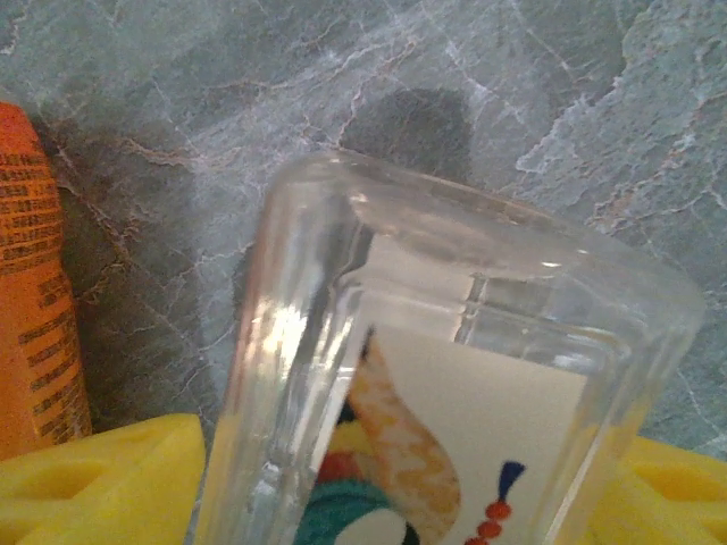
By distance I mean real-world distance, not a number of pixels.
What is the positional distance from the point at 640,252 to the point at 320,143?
79 mm

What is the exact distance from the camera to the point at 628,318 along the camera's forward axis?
10.3 centimetres

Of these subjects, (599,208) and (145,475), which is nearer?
(145,475)

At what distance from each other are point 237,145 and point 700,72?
102 millimetres

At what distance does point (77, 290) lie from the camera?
118 mm

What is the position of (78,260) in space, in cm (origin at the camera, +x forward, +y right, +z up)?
(11.6, -7.6, 0.2)

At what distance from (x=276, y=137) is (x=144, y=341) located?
66 millimetres

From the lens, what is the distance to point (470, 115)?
0.099 metres

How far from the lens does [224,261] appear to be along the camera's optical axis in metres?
0.113

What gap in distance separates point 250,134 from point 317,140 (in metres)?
0.016

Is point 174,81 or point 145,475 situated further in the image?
point 174,81

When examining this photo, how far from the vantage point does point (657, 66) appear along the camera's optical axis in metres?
0.093

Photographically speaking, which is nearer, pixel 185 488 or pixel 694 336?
pixel 185 488

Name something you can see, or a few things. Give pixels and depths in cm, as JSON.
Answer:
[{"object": "orange bottle", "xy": [34, 285], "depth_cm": 8.5}]

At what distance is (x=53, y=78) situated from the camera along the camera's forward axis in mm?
104

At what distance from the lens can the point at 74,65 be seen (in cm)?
10.3

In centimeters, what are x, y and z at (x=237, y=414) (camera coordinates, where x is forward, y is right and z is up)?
(12.2, -3.6, -4.0)

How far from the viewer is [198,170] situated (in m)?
0.107
